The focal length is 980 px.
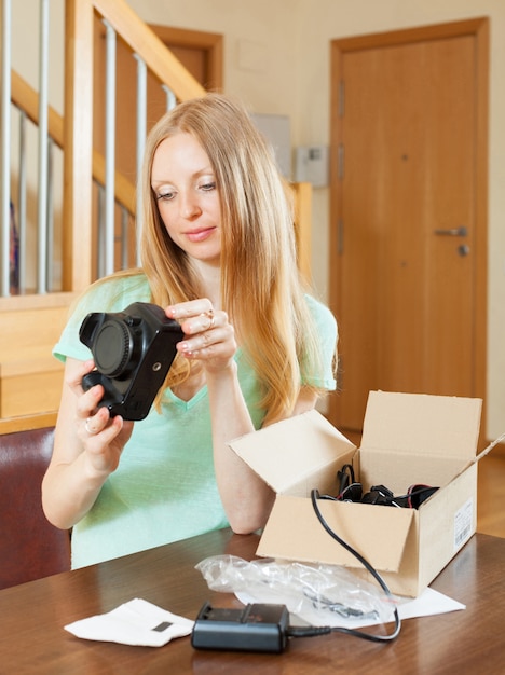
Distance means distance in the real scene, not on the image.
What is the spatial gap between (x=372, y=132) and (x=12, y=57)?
1.97 m

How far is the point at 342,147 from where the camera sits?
213 inches

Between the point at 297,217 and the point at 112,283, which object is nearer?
the point at 112,283

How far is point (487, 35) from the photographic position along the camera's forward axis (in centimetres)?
480

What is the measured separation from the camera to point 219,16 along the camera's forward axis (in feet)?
17.0

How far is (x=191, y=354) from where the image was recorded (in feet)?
3.69

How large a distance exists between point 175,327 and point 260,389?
1.61 feet

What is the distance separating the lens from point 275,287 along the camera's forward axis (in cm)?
150

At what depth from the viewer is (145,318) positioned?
40.5 inches

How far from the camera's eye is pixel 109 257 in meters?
3.04

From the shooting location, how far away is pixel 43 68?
9.04ft

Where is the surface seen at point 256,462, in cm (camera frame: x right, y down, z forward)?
(0, 14, 109)

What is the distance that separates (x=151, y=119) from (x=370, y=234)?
1314mm

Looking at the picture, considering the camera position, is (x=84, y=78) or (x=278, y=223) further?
(x=84, y=78)

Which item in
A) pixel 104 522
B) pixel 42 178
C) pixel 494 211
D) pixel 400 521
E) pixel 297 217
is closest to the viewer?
pixel 400 521

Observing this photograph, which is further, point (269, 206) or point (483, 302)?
point (483, 302)

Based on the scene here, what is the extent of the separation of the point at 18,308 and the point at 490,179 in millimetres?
2890

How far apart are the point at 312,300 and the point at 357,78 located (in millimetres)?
3969

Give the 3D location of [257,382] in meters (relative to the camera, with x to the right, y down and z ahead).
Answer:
(0.01, 0.07, 1.50)

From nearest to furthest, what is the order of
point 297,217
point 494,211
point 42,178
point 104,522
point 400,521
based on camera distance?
point 400,521 → point 104,522 → point 42,178 → point 297,217 → point 494,211

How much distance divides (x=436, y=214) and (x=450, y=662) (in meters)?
4.35

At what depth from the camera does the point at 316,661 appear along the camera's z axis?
86cm

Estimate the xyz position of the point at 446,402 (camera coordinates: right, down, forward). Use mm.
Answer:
(243, 82, 1232)
